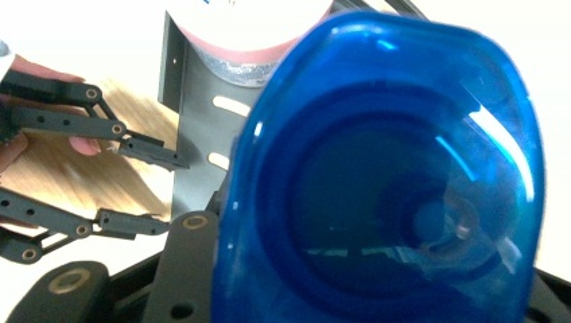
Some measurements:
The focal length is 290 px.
the point at (16, 298) or the point at (65, 74) farther away: the point at (16, 298)
the point at (566, 191) distance from lens: 21.9 centimetres
the point at (546, 100) depth: 22.1 centimetres
the point at (132, 22) camera distance: 21.2 centimetres
point-to-point distance the point at (546, 100)–the point at (191, 150): 26.8 centimetres
distance camera to the point at (177, 191): 20.8 centimetres
